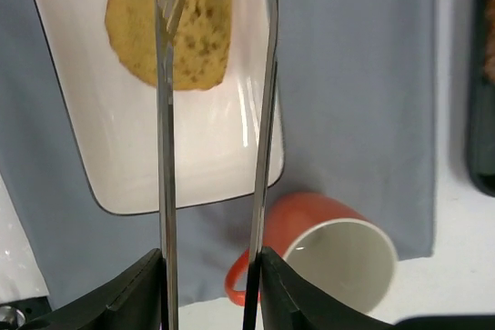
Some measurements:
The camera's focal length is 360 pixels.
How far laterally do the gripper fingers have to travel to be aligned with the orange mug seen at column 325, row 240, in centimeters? right by 9.0 cm
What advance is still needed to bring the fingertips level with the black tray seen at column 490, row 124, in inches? 7.0 in
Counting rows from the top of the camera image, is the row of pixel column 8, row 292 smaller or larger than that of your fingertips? larger
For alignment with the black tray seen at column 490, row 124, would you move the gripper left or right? right
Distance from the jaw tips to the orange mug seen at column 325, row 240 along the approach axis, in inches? 3.6 in
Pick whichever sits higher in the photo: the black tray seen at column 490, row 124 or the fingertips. the black tray seen at column 490, row 124
